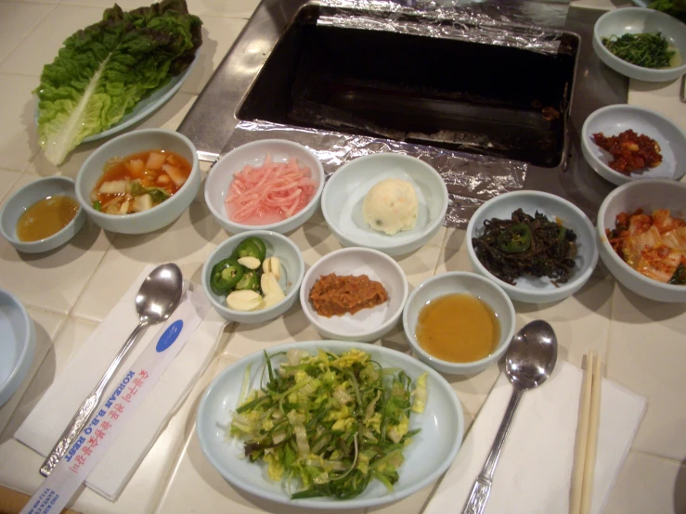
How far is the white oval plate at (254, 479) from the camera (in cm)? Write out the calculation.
Edge pixels: (196, 424), (463, 424)
Physical size ≈ 21.3 cm
Apparent size = 463 - 196 = 267 px
Focal length ≈ 540 px
Distance = focal length * physical size / apparent size = 540 * 21.3 / 267 = 43.1 cm
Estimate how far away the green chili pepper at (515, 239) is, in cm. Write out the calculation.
Edge pixels: (499, 236), (532, 236)
Physical size ≈ 3.1 cm
Apparent size = 532 - 499 = 33 px
Distance = focal length * physical size / apparent size = 540 * 3.1 / 33 = 50.7 cm
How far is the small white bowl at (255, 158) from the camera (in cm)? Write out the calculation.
Edge pixels: (204, 184), (324, 184)
Physical size ≈ 13.5 cm
Apparent size = 324 - 204 = 120 px
Distance = focal length * physical size / apparent size = 540 * 13.5 / 120 = 60.8 cm
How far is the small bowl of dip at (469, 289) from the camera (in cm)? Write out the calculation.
Edge pixels: (402, 323), (516, 323)
Physical size ≈ 10.3 cm
Apparent size = 516 - 402 = 114 px
Distance = focal length * physical size / apparent size = 540 * 10.3 / 114 = 48.8 cm
